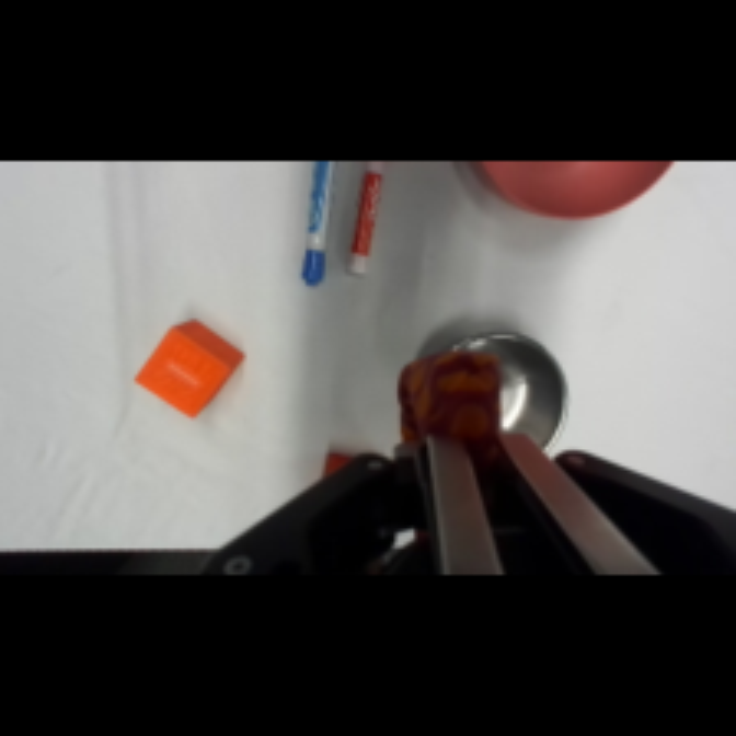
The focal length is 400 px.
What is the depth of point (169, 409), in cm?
37.8
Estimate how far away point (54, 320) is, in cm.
35.2
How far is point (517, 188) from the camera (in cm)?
33.5
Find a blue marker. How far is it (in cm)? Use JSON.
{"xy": [317, 257], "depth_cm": 34.3}
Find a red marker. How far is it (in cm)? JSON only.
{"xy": [372, 179], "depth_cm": 32.9}
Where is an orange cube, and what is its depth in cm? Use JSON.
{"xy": [192, 363], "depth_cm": 31.8}
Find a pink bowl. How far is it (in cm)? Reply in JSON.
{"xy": [570, 188], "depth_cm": 34.2}
